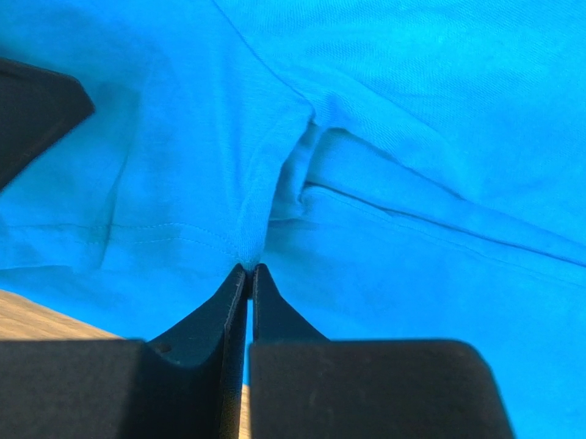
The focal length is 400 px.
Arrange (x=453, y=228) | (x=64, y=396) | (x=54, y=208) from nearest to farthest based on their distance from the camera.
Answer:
(x=64, y=396) → (x=453, y=228) → (x=54, y=208)

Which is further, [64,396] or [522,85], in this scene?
[522,85]

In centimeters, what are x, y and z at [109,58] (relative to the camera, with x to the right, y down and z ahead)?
(-7.4, -6.4, 15.4)

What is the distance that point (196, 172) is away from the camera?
0.536ft

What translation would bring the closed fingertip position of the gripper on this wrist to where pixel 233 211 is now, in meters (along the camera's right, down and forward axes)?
(-0.009, -0.024, 0.016)

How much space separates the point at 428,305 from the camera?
6.64 inches

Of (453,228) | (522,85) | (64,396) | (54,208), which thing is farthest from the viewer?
(54,208)

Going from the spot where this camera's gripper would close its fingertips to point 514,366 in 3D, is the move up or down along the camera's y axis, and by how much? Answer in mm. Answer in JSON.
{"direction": "down", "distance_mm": 41}

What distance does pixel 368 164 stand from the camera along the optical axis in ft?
0.51

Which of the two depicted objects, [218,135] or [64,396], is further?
[218,135]

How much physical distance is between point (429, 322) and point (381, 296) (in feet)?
0.08

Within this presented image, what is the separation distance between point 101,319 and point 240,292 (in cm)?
13.2

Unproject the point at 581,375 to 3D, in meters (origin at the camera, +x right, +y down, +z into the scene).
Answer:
(0.119, 0.065, 0.171)

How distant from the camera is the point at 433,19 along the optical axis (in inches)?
5.39

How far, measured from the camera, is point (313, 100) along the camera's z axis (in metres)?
0.14

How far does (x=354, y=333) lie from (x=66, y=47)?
17.2 centimetres

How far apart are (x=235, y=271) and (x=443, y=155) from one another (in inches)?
3.28

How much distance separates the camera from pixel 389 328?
0.18 meters

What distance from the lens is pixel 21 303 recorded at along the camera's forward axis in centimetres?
21.3

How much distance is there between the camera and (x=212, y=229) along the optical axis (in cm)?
16.9

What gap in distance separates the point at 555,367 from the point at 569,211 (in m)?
0.07

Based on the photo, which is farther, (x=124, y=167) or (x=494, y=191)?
(x=124, y=167)

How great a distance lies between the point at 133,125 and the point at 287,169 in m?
0.07

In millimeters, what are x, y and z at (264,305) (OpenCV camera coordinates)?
(-7, 22, 101)

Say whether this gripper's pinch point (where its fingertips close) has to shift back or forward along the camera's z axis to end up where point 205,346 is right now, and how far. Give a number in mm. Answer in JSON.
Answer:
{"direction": "back", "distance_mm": 74}

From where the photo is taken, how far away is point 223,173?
6.30 inches

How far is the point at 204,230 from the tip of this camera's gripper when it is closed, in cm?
3.5
